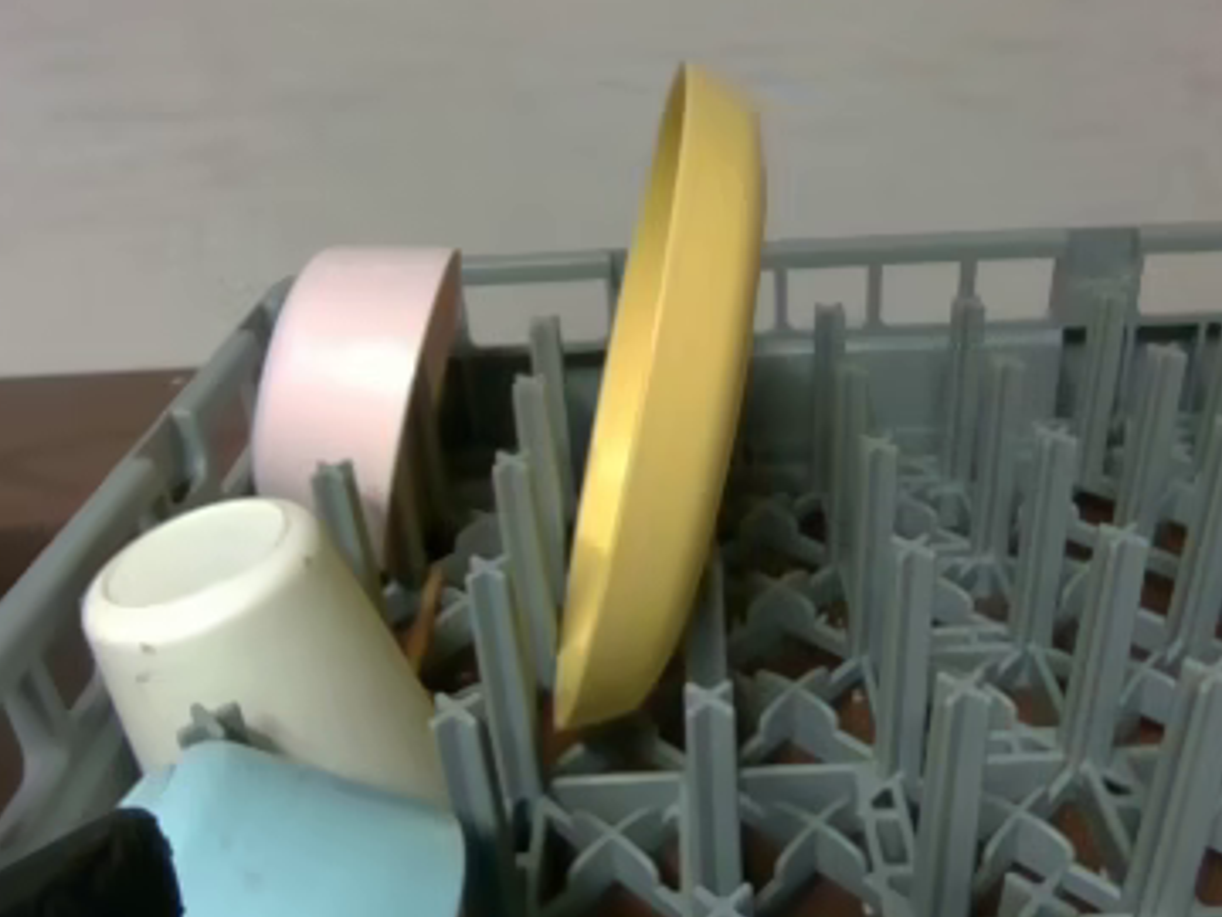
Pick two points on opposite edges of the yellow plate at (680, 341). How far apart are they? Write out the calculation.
Real size ~ 14.9 cm
Opposite edges: (612, 714), (726, 86)
Size in the image = sqrt((726 - 612)**2 + (714 - 86)**2) = 638 px
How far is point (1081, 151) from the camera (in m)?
0.576
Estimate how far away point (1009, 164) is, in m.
0.579
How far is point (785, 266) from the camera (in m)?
0.454
